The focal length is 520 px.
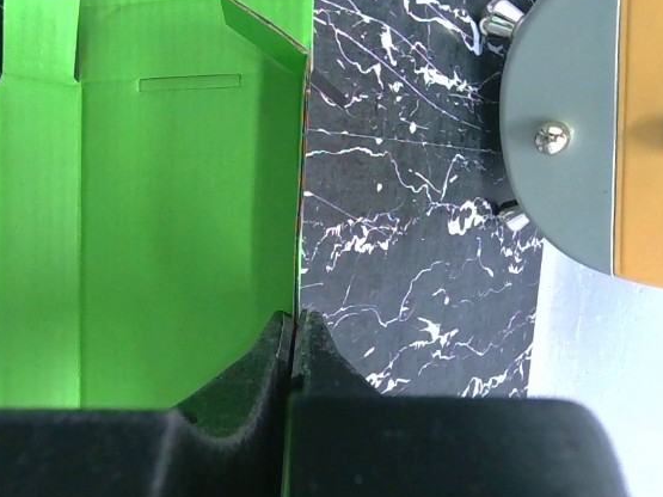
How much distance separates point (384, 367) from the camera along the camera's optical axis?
13.32 inches

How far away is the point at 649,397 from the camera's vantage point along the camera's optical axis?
1.638 ft

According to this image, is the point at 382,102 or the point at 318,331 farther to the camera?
the point at 382,102

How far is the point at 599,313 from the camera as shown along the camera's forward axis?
52.3cm

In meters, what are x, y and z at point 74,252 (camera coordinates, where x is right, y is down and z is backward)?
(-0.087, 0.001, -0.173)

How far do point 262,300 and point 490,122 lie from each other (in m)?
0.309

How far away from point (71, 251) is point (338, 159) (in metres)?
0.148

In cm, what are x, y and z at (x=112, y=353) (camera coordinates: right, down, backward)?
(-7.4, 3.5, -17.2)

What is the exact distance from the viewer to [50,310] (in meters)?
0.168

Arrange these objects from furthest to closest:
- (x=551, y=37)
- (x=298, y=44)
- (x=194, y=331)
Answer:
1. (x=551, y=37)
2. (x=194, y=331)
3. (x=298, y=44)

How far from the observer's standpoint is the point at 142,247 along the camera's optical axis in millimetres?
168

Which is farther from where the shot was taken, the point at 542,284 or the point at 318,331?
the point at 542,284

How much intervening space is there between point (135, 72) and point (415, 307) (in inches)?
9.73

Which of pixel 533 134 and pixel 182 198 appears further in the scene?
pixel 533 134

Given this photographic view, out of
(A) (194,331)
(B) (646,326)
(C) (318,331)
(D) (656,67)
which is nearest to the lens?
(C) (318,331)

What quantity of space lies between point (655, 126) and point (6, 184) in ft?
1.104

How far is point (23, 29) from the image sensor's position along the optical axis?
15.6 cm

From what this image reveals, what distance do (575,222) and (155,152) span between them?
1.019 ft

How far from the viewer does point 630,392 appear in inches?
20.11

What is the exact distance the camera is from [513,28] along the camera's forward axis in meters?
0.355

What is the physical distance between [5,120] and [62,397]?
0.092 m

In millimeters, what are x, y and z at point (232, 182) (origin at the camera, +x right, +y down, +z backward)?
(-31, -20, -159)

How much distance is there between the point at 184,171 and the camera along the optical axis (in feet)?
0.537
